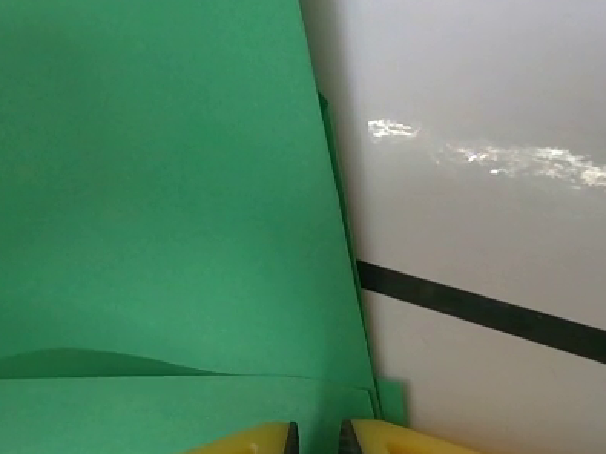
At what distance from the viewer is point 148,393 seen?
0.371ft

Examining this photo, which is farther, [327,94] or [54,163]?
[54,163]

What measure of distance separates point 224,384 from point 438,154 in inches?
2.09

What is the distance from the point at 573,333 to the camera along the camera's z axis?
0.242 ft

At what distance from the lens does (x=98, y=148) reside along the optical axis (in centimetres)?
11.5

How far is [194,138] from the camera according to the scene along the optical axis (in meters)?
0.10

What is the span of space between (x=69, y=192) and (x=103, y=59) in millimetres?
28

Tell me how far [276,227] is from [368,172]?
1.7 centimetres

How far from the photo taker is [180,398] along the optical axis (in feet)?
0.36

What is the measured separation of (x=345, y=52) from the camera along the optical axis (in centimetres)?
8.8

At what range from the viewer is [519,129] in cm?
7.5

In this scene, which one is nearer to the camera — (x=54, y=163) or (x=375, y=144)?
(x=375, y=144)

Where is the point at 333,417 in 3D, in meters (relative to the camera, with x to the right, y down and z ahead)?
(0.005, 0.029, 0.093)

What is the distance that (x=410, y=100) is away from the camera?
0.08m

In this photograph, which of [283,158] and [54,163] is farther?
[54,163]

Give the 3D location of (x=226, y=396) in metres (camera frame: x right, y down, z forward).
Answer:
(-0.013, 0.029, 0.103)

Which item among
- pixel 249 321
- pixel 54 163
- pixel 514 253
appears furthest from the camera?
pixel 54 163

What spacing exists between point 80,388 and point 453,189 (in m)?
0.09

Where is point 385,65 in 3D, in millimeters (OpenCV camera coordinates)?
(12, -23, 85)

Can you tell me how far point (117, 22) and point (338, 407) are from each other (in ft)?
0.25

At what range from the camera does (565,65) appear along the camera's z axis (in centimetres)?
7.1

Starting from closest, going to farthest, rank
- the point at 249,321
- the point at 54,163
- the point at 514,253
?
the point at 514,253, the point at 249,321, the point at 54,163

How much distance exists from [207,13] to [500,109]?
49mm
